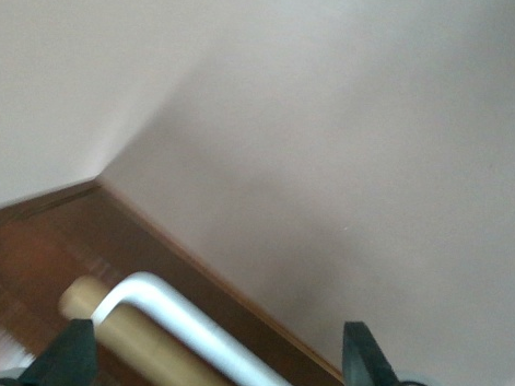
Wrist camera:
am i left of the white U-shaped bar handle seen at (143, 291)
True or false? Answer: false
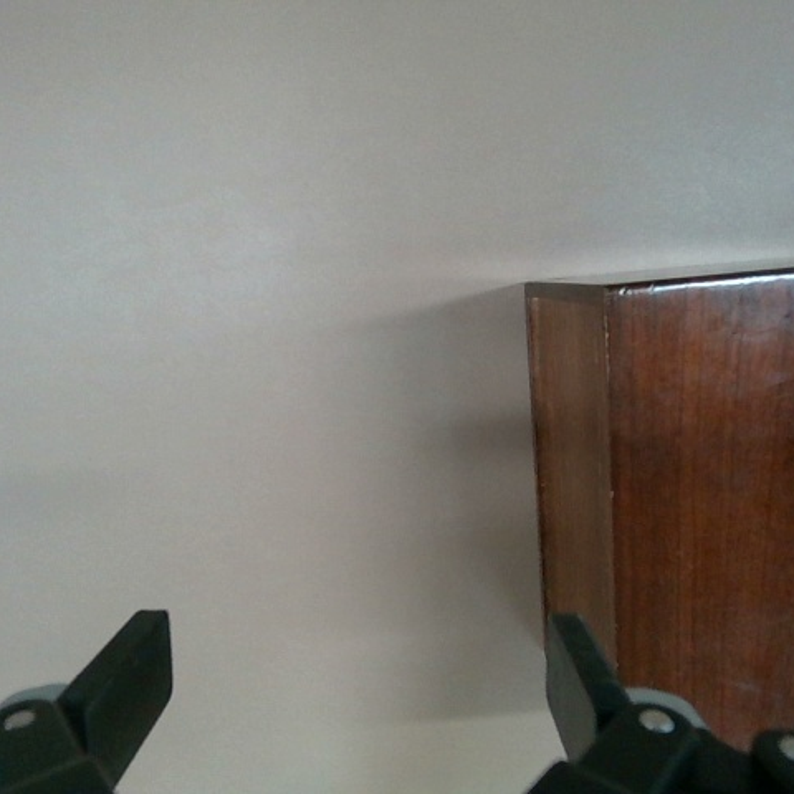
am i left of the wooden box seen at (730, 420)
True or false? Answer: true
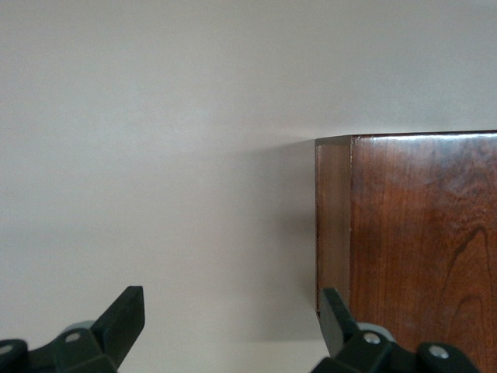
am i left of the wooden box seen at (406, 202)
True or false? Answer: true
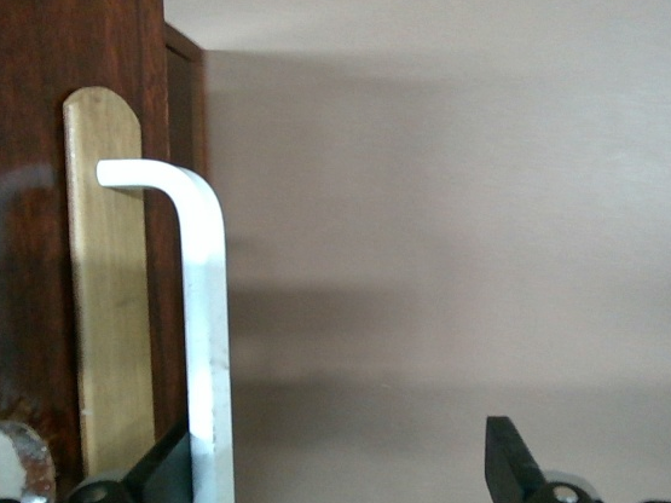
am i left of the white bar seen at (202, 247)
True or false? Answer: false
